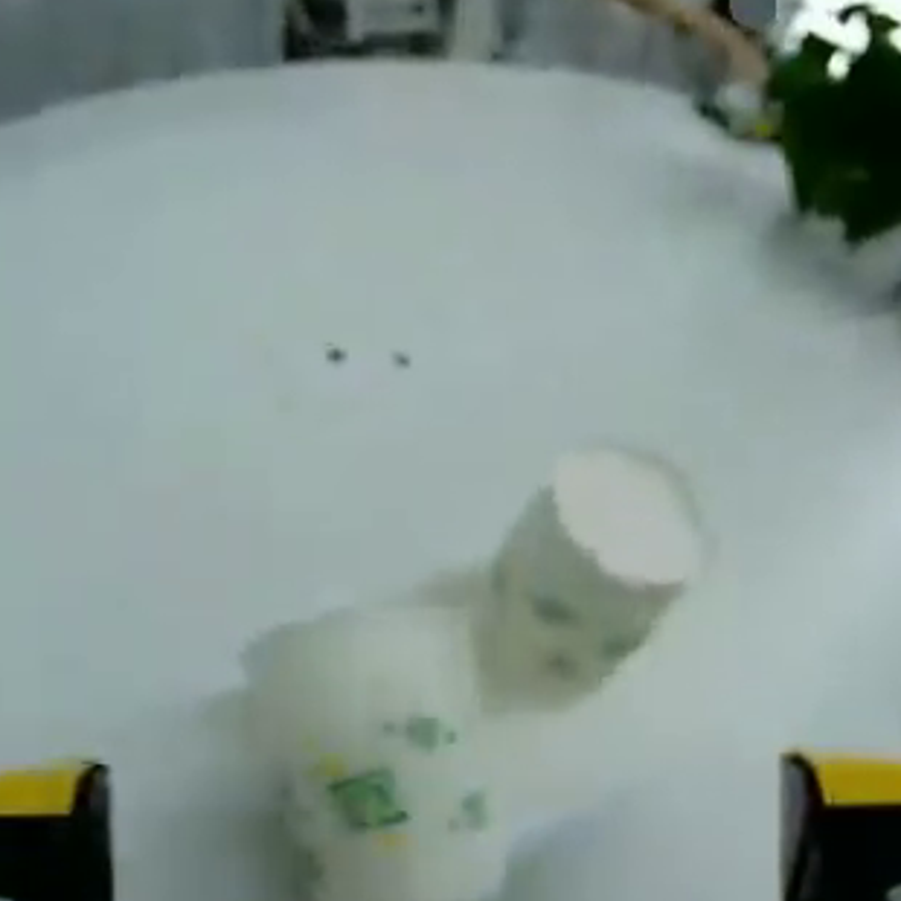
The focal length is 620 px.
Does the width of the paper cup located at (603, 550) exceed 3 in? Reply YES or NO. NO.
